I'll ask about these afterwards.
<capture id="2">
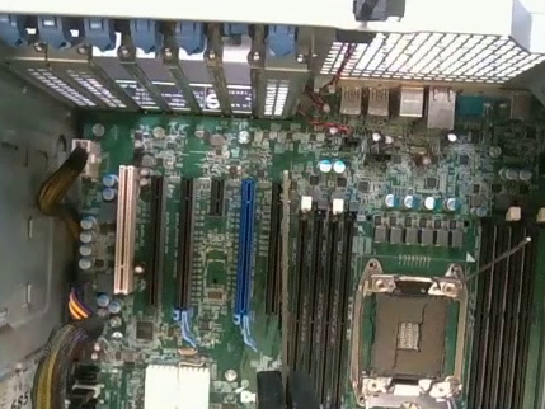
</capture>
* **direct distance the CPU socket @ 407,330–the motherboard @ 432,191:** 97 mm
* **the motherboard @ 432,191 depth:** 347 mm
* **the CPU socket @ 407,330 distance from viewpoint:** 342 mm
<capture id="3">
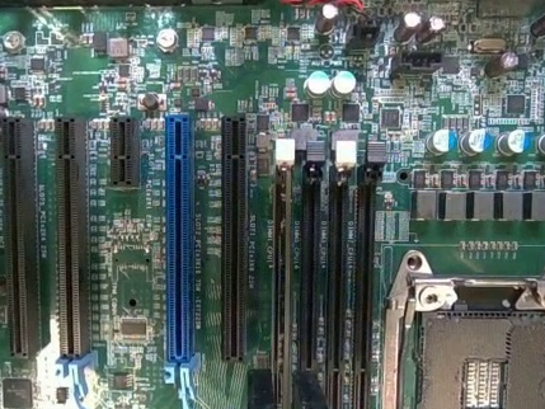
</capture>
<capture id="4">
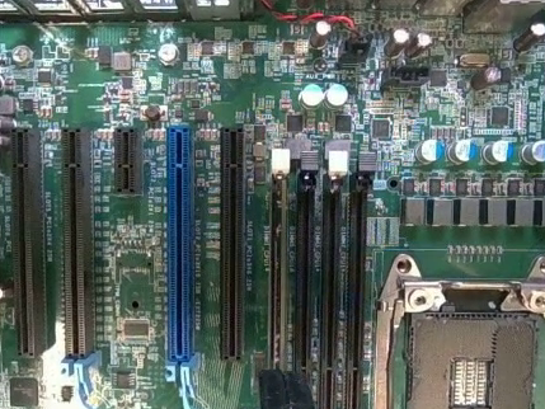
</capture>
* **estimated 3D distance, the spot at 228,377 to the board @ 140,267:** 57 mm
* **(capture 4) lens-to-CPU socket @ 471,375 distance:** 198 mm
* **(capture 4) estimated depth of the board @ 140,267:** 196 mm
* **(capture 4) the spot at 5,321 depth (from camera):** 193 mm
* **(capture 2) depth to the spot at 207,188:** 341 mm
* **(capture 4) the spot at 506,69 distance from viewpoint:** 201 mm
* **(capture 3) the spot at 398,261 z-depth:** 191 mm
